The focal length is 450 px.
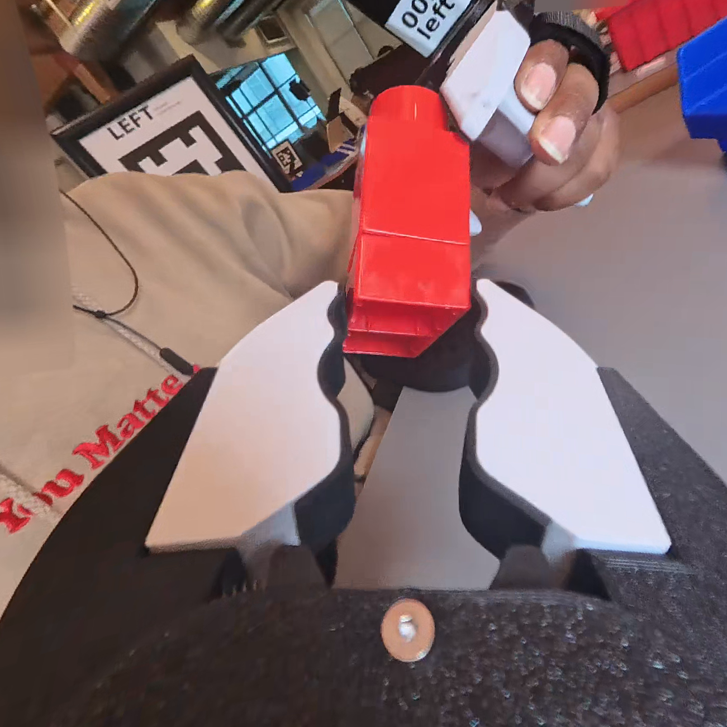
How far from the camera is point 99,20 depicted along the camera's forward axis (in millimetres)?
3626

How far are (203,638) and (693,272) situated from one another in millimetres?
348

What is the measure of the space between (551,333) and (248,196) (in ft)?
1.227

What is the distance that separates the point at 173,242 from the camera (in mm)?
360

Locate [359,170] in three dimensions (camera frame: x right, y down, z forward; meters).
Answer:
(-0.001, -0.061, 0.135)

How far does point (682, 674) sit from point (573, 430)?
37 mm

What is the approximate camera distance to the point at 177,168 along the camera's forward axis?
727 millimetres

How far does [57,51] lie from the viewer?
4061mm

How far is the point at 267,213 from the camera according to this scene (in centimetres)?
41.5

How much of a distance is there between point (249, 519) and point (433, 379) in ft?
0.958

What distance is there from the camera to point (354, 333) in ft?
0.475

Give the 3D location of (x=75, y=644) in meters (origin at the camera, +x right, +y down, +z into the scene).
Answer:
(-0.033, 0.032, 0.060)

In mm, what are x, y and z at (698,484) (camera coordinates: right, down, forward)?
(52, 19, 67)

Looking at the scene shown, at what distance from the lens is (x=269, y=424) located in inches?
3.30

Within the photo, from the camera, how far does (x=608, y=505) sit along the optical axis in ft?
0.217

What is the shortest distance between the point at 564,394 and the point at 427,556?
196 mm

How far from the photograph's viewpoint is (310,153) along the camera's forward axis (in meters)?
3.809
